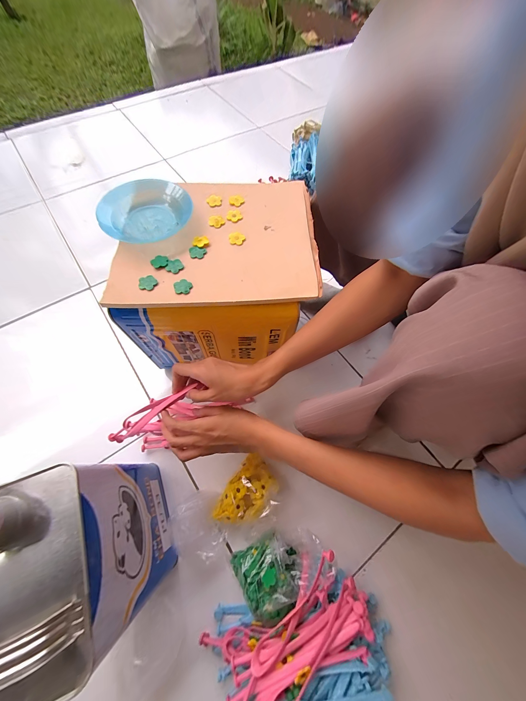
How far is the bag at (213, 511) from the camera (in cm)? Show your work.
Endpoints: (177, 551), (276, 479)
Physical size ≈ 20.2 cm
Size in the image = sqrt((276 - 177)^2 + (551 - 479)^2) = 122 px
Focal length ≈ 250 px
Depth = focal length * physical size / size in the image = 250 * 20.2 / 122 = 41.4 cm
